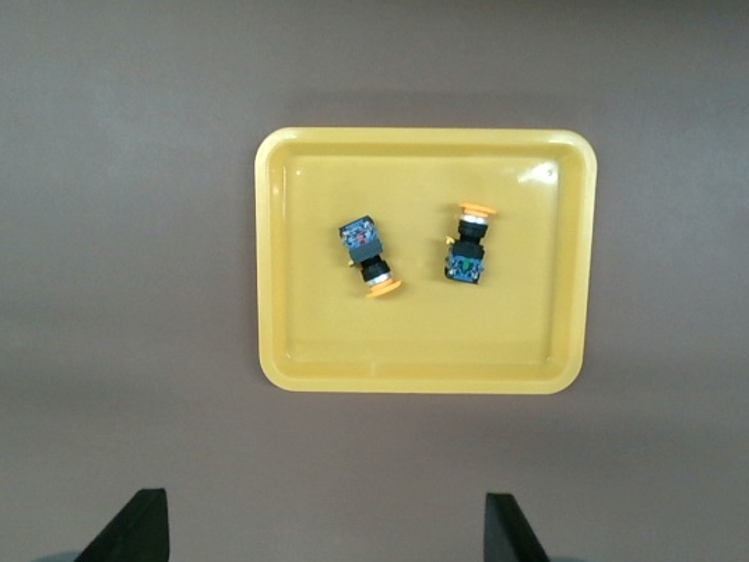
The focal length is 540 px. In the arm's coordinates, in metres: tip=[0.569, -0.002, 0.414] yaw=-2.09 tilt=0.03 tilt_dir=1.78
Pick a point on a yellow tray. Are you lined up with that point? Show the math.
Yellow tray: pixel (507, 333)
Where the gripper would land: (361, 311)
Error right in the image: about 0.156 m
Error up in the image: about -0.026 m
Image right, in the arm's axes = (cos(yaw), sin(yaw)) = (cos(-2.09), sin(-2.09)) = (-0.496, -0.868)
Image up, in the arm's axes = (-sin(yaw), cos(yaw)) = (0.868, -0.496)
Move = error right * image right + error up * image up = 0.156 * (-0.496, -0.868) + (-0.026) * (0.868, -0.496) = (-0.100, -0.123) m
New position = tip + move = (0.569, -0.002) + (-0.100, -0.123) = (0.469, -0.125) m
Distance to move = sqrt((-0.100)^2 + (-0.123)^2) = 0.159 m
Lined up (within 0.02 m)? 0.159 >= 0.02, so no
